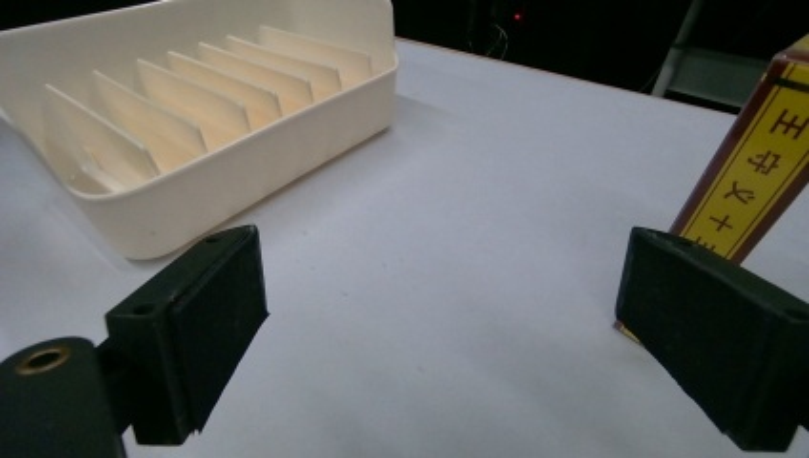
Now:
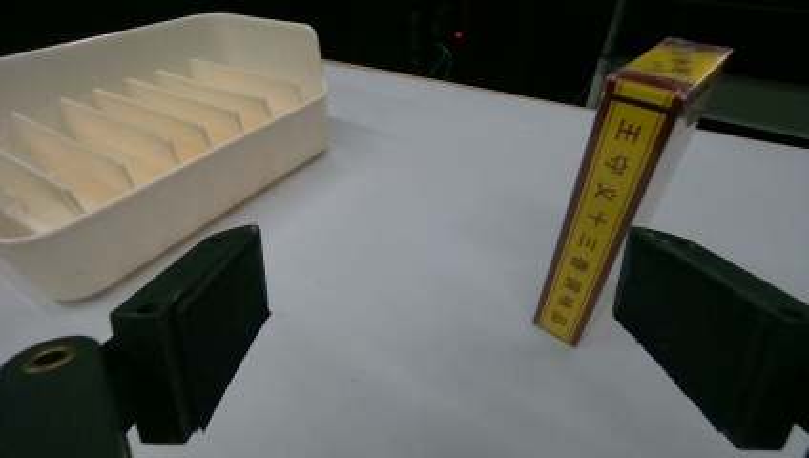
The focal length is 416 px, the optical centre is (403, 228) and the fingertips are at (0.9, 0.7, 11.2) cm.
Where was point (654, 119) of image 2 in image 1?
out of view
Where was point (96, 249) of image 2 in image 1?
[168, 211]
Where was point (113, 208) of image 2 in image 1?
[184, 173]
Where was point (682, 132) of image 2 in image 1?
out of view
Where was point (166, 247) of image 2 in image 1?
[232, 214]
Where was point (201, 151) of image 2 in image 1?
[271, 120]
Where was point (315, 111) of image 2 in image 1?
[384, 86]
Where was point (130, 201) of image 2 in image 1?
[201, 166]
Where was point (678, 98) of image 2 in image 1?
out of view
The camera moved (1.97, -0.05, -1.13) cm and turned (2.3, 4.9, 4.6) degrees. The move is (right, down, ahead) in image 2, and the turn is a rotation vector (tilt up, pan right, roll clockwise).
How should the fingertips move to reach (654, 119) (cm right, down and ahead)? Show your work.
In image 1: out of view, so can't triangulate
Depth ≈ 12.6 cm
Right of the camera = (x - centre x) × depth / focal length = (654 - 403) × 12.6 / 416 = 7.6 cm
Down from the camera = (y - centre y) × depth / focal length = (119 - 228) × 12.6 / 416 = -3.3 cm
From the fingertips = (right, down, depth) - fingertips = (7.6, -3.3, 12.6) - (0.9, 0.7, 11.2) = (6.7, -4.0, 1.4) cm
Is that point where the fingertips would close? no
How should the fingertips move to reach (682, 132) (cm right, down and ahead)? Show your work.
In image 1: out of view, so can't triangulate
Depth ≈ 14.3 cm
Right of the camera = (x - centre x) × depth / focal length = (682 - 403) × 14.3 / 416 = 9.6 cm
Down from the camera = (y - centre y) × depth / focal length = (132 - 228) × 14.3 / 416 = -3.3 cm
From the fingertips = (right, down, depth) - fingertips = (9.6, -3.3, 14.3) - (0.9, 0.7, 11.2) = (8.7, -4.0, 3.1) cm
Is that point where the fingertips would close? no
